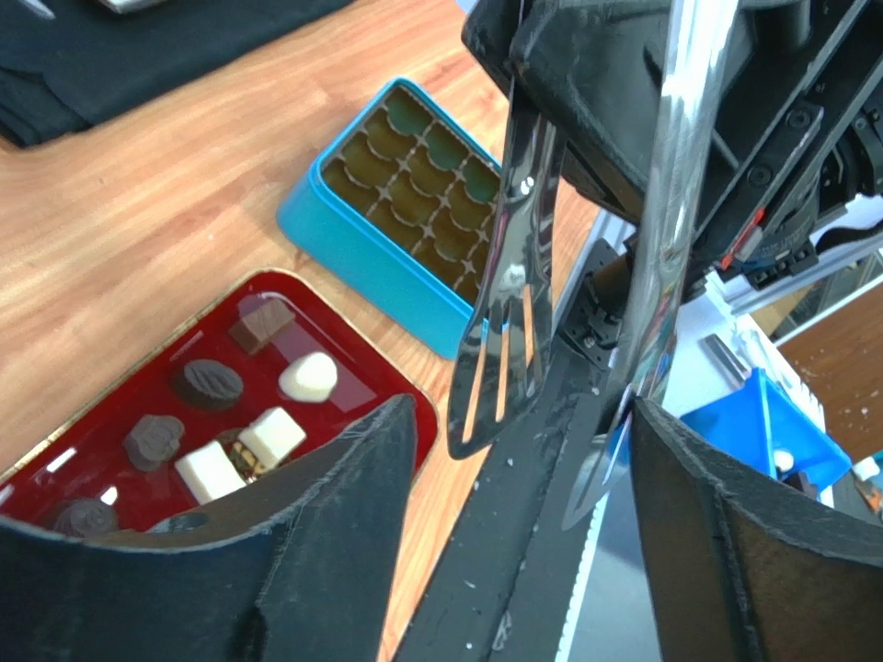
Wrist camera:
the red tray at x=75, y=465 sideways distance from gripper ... 0.214 m left
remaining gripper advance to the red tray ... 0.051 m
